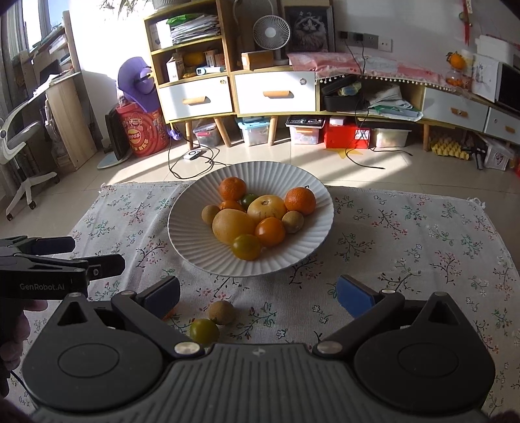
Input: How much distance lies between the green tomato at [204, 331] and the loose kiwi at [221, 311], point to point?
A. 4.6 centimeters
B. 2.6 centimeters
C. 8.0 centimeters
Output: B. 2.6 centimeters
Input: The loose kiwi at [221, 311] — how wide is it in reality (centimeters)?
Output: 2.9 centimeters
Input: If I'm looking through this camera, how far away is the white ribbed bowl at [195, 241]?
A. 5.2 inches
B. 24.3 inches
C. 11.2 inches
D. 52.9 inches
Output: C. 11.2 inches
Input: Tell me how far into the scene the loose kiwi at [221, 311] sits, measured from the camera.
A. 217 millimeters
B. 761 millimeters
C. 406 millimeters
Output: A. 217 millimeters
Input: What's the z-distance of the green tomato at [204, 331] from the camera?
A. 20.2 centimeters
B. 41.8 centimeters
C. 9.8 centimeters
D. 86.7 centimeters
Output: A. 20.2 centimeters
